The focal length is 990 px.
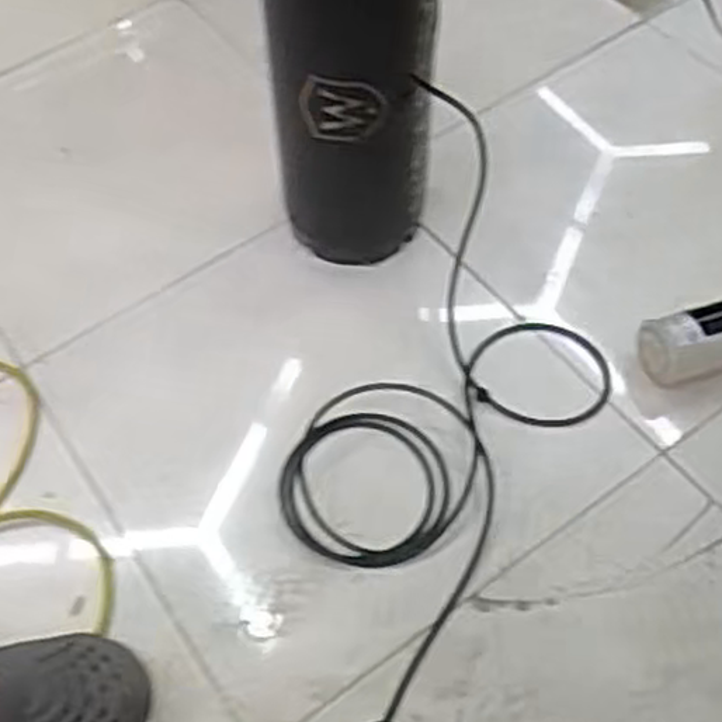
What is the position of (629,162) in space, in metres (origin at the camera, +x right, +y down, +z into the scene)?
(0.387, -0.290, 1.448)

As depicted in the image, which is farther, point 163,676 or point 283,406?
point 283,406

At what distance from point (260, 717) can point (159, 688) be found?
11.7 centimetres

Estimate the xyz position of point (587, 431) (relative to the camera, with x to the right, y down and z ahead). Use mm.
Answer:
(290, 88, 1317)

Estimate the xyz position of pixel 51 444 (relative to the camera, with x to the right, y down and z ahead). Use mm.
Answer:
(-413, 110, 1300)

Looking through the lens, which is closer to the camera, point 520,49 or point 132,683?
point 132,683

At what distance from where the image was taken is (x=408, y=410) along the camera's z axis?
4.233 feet

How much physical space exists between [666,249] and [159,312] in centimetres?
74.6

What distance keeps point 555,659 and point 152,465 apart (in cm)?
53.3

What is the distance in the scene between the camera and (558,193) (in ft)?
4.81

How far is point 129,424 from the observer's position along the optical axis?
1310mm

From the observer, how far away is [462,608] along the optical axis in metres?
1.18

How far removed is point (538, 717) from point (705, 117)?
2.762 feet

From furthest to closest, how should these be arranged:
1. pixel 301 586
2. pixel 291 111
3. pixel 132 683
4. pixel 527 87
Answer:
pixel 527 87
pixel 291 111
pixel 301 586
pixel 132 683

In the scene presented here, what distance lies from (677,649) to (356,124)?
2.323ft

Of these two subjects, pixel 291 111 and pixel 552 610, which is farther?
pixel 291 111

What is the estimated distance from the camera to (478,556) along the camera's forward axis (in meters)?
1.21

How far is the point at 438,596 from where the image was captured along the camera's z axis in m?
1.18

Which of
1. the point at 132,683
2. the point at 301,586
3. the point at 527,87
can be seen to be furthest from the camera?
the point at 527,87

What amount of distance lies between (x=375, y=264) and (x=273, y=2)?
437 mm

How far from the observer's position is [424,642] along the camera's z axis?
1.16 meters

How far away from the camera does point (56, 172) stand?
164.9 centimetres

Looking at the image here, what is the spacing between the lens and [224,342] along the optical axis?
137.3 cm
